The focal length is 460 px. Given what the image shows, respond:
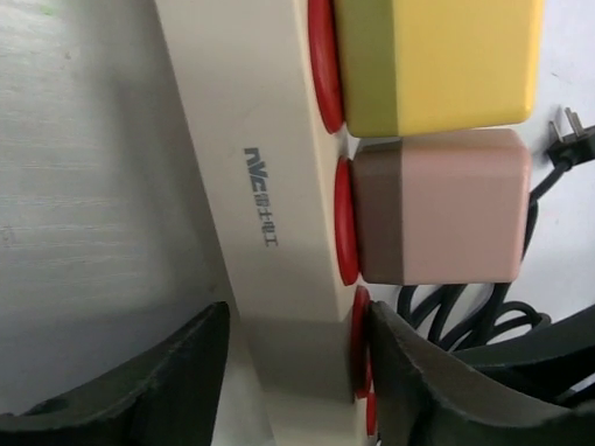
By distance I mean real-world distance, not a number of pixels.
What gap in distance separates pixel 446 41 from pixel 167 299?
104 millimetres

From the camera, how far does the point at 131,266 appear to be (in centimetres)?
12.9

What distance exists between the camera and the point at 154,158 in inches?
4.97

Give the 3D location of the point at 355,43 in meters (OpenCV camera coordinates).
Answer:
(0.013, -0.039, 0.099)

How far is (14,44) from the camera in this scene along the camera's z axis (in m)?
0.100

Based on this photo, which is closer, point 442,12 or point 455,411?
point 455,411

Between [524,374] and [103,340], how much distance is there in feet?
0.506

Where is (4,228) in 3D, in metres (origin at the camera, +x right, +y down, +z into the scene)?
(-0.067, 0.001, 0.106)

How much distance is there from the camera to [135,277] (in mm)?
131

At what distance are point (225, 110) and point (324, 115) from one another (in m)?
0.021

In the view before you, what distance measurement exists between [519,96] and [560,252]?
37.1cm

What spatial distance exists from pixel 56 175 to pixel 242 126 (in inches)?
1.91

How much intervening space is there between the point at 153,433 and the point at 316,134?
63mm

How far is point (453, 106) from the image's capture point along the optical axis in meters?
0.101

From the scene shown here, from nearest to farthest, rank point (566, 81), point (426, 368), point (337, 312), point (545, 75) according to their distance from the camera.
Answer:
1. point (426, 368)
2. point (337, 312)
3. point (545, 75)
4. point (566, 81)

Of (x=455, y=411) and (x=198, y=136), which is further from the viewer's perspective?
(x=198, y=136)

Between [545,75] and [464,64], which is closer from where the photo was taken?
[464,64]

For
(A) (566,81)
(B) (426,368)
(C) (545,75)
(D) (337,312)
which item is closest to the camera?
(B) (426,368)

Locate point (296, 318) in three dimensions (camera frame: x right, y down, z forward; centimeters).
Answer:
(0.0, 2.5, 11.9)

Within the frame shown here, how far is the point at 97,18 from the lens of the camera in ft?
0.357

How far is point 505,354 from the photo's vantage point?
18.0cm

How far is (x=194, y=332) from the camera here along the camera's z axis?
11.7 centimetres

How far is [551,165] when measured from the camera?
331 millimetres
